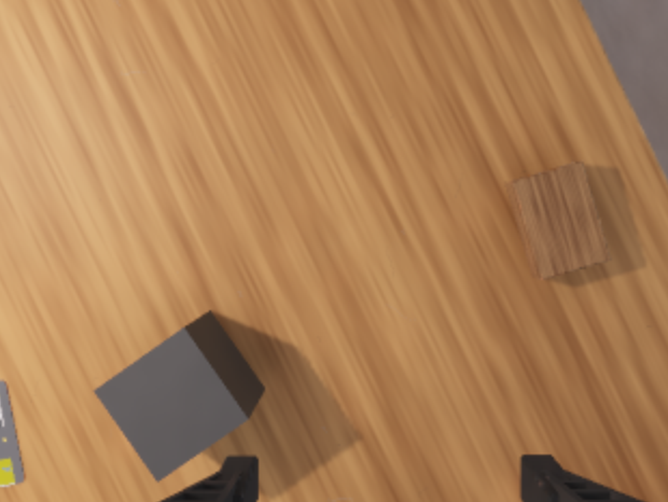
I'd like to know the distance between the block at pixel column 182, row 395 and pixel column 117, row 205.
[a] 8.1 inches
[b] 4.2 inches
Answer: [b] 4.2 inches
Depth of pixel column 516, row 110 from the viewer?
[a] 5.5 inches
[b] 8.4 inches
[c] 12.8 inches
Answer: [c] 12.8 inches
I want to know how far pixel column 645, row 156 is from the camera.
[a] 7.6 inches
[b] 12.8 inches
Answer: [b] 12.8 inches
